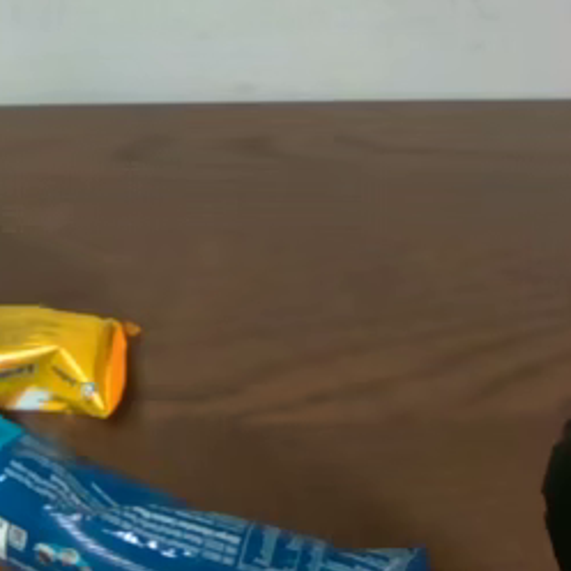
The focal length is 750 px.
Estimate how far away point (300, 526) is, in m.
0.275
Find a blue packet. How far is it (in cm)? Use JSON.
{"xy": [148, 560], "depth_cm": 22.2}
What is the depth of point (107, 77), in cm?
60.5
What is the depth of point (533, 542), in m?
0.269
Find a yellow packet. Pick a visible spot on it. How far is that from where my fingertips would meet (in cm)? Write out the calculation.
Where the fingertips would meet: pixel (178, 478), depth ≈ 9.5 cm
Yellow packet: pixel (44, 367), depth ≈ 30.8 cm
Ahead = object depth - fingertip depth = 30.8 - 9.5 = 21.3 cm
Right of the fingertips ≈ -5.5 cm
Down from the fingertips ≈ 3.2 cm
Total distance = sqrt(ahead^2 + right^2 + down^2) = sqrt(21.3^2 + (-5.5)^2 + 3.2^2) = 22.2 cm
